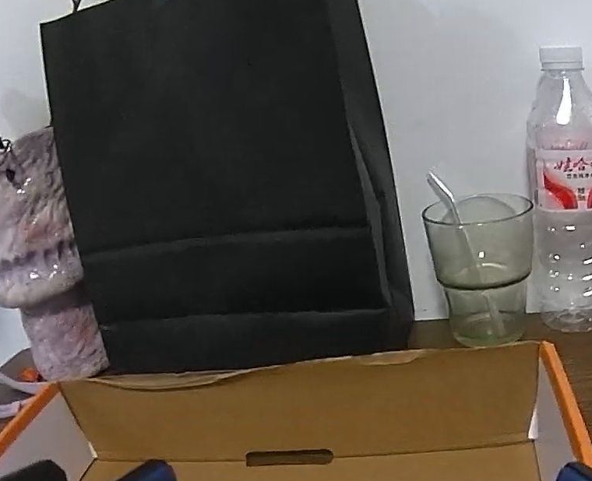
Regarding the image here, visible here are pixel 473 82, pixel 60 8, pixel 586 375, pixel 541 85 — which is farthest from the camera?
pixel 60 8

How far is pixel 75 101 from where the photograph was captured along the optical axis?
17.31 inches

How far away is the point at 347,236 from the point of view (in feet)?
1.288

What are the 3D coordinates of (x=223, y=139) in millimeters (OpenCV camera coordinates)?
(-52, -72, 409)

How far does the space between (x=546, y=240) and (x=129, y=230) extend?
32.8cm

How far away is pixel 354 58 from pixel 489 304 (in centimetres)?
21.5

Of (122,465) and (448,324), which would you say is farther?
(448,324)

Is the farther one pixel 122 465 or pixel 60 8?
pixel 60 8

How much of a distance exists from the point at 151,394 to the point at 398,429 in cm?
16.3

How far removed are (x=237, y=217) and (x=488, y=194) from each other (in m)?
0.212

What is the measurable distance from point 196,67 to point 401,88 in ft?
0.557

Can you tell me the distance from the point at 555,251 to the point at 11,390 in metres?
0.544

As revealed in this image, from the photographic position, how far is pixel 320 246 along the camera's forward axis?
403 mm

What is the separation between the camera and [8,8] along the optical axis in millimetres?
550

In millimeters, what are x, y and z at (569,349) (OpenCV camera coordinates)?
(212, 81, 412)

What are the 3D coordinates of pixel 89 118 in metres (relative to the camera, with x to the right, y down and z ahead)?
(-0.166, -0.101, 0.441)

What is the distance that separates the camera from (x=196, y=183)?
428 millimetres

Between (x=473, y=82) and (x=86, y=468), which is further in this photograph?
(x=473, y=82)

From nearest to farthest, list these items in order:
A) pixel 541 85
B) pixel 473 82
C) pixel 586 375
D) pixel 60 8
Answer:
pixel 586 375 < pixel 541 85 < pixel 473 82 < pixel 60 8

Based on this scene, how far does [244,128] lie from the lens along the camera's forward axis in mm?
400

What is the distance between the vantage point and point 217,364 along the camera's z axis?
1.521 feet

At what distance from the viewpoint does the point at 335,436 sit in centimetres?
34.5

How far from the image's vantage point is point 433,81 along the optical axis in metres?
0.458
